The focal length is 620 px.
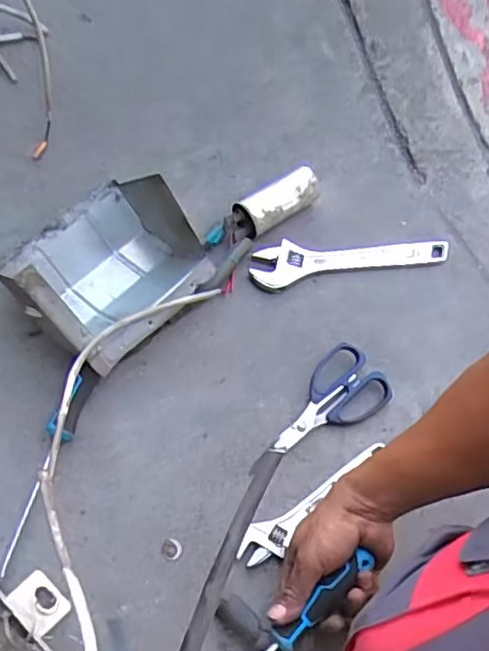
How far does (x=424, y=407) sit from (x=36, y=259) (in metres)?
0.457

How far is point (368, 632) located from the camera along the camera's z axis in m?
0.404

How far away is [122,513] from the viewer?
608 millimetres

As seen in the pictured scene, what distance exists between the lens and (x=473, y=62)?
88.3 centimetres

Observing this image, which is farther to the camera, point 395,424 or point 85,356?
point 395,424

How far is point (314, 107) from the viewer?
2.680ft

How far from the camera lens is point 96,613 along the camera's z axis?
55.9 cm

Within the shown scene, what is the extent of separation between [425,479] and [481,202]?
0.476 meters

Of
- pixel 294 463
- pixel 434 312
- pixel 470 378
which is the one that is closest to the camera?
pixel 470 378

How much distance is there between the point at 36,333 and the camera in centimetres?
67.8

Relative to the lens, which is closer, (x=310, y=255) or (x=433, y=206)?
(x=310, y=255)

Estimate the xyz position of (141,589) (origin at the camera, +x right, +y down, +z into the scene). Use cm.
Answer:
(-9.9, 25.5, 57.7)

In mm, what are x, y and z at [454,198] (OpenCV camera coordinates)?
(271, -163, 822)

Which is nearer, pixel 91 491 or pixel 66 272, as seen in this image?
pixel 91 491

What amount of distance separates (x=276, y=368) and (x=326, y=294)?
113 mm

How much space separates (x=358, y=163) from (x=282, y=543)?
0.483 meters

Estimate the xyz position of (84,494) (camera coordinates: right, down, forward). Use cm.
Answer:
(-16.1, 17.1, 61.0)

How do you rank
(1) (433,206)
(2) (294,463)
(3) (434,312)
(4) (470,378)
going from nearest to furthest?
1. (4) (470,378)
2. (2) (294,463)
3. (3) (434,312)
4. (1) (433,206)

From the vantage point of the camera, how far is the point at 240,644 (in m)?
0.558

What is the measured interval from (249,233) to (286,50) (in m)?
0.258

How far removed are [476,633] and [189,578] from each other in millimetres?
302

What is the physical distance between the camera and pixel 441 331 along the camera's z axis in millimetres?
728

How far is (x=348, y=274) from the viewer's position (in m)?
0.744
